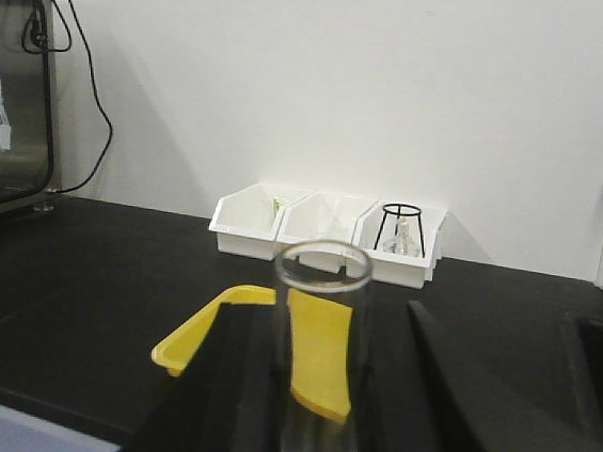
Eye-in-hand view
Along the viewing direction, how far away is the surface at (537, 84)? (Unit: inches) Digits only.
41
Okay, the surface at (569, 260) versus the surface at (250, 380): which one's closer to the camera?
surface at (250, 380)
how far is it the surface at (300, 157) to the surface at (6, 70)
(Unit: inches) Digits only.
28
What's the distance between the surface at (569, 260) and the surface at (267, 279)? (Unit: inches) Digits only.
25
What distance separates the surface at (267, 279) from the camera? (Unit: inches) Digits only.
41
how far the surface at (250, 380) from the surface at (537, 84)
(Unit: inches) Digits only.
44
